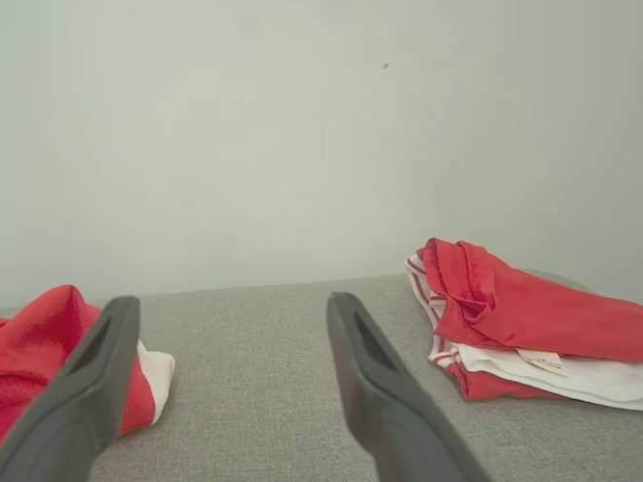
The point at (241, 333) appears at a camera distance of 364 millimeters.
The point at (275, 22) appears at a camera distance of 502 millimeters.
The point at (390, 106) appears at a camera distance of 551 millimeters.
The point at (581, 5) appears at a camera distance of 534 millimeters.
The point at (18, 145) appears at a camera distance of 508 millimeters.
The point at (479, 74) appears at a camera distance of 550 millimeters.
